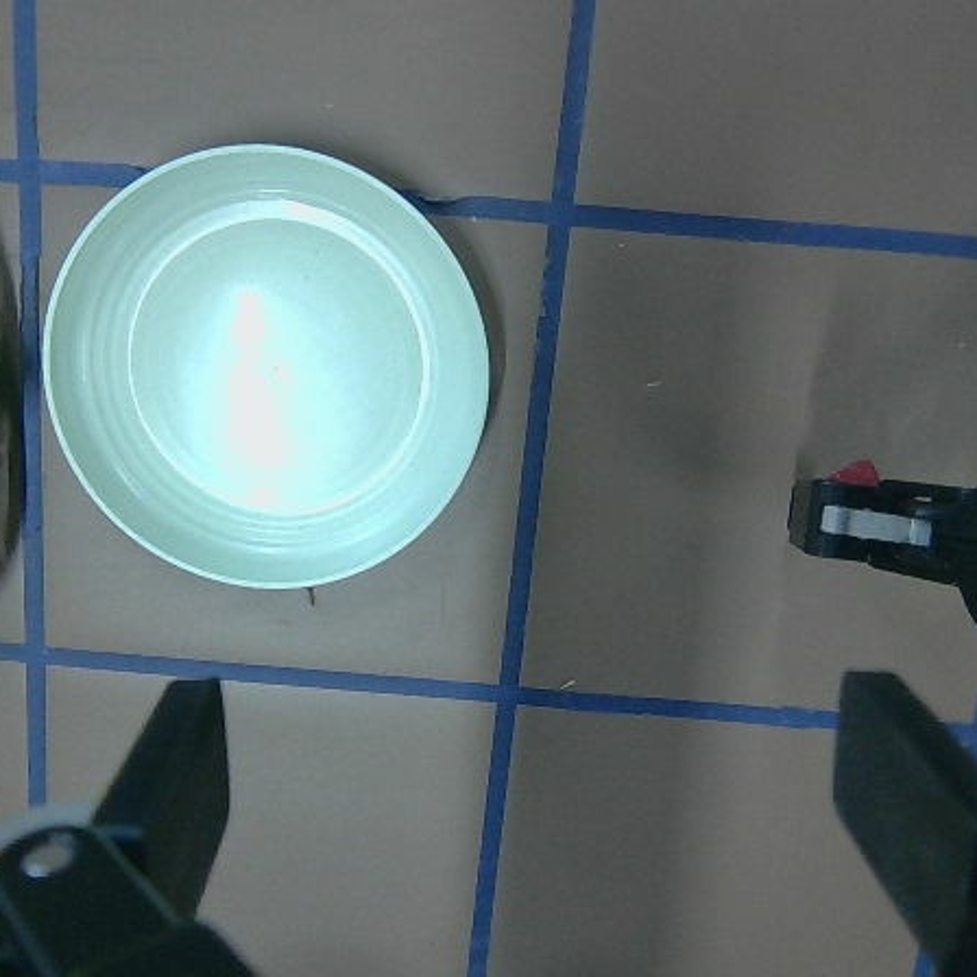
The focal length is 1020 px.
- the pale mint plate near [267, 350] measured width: 195 mm.
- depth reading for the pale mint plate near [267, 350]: 464 mm.
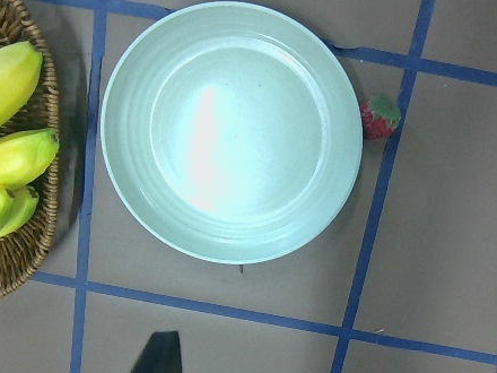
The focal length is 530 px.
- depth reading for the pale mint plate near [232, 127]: 411 mm.
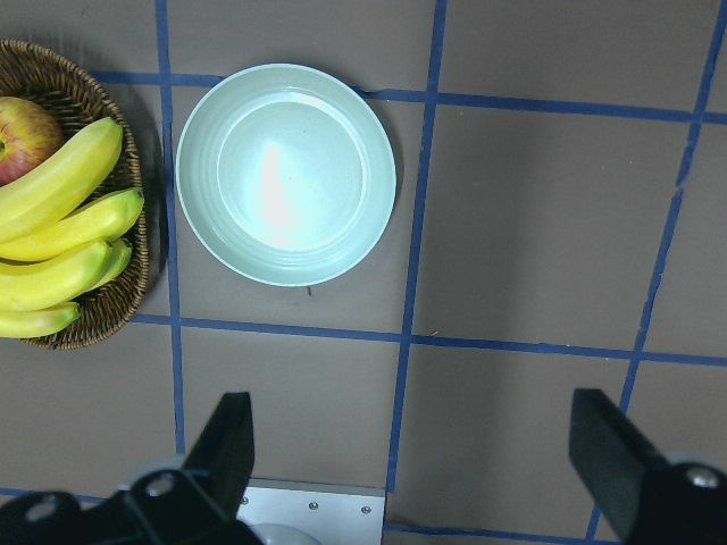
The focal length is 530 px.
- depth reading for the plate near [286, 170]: 487 mm.
